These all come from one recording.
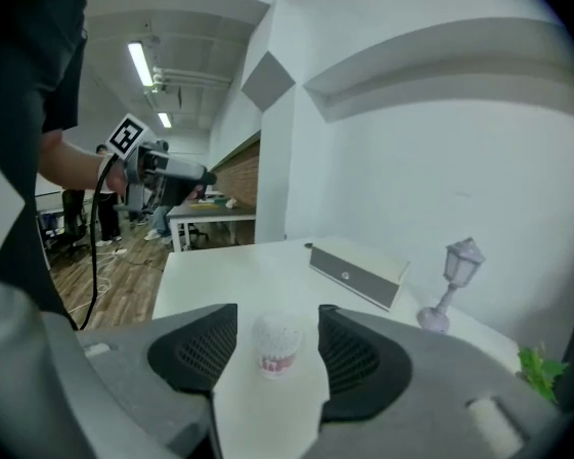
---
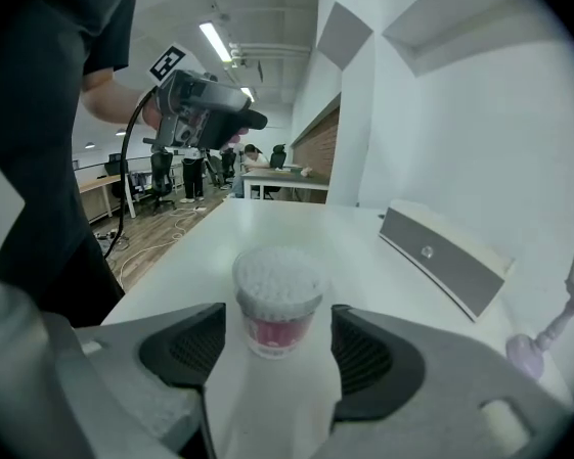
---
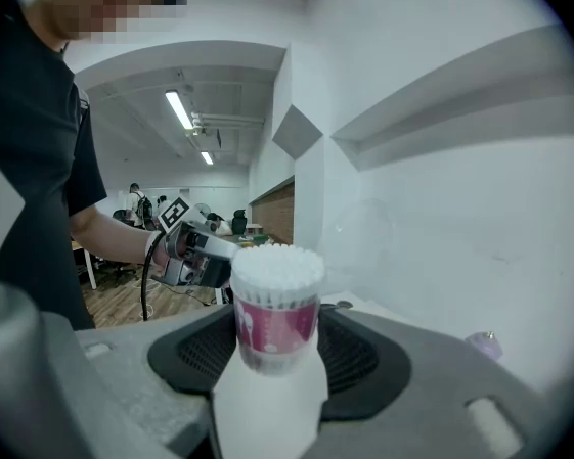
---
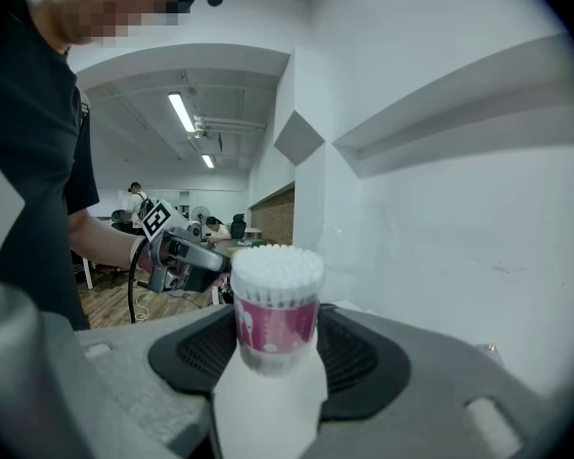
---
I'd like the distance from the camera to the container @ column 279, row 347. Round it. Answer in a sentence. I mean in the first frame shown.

That's 14cm.

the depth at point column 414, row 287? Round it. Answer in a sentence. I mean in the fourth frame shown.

That's 44cm.

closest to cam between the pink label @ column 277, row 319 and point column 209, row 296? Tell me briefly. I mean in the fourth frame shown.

Looks like the pink label @ column 277, row 319.

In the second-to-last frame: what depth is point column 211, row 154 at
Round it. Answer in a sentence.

I'd estimate 441cm.

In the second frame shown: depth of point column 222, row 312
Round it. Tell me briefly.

About 8cm.

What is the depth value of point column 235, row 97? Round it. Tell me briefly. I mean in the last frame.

Depth: 221cm.

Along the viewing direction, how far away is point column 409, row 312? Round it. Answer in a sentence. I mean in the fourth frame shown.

I'd estimate 44cm.

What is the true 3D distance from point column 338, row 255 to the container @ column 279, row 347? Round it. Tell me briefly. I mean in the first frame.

Straight line: 28cm.

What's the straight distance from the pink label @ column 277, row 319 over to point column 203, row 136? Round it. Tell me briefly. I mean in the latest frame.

Roughly 388cm in a straight line.

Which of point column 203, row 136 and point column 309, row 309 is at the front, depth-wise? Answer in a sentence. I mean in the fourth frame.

The closer one is point column 309, row 309.

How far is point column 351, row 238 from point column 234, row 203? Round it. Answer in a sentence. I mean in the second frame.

I'd say 34cm.

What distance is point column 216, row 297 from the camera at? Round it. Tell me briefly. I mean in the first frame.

Roughly 29cm.

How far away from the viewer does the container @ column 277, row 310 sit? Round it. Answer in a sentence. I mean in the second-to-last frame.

I'd estimate 6cm.

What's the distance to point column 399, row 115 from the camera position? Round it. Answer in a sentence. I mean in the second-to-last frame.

I'd say 41cm.

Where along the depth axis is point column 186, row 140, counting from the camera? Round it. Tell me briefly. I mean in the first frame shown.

420cm from the camera.

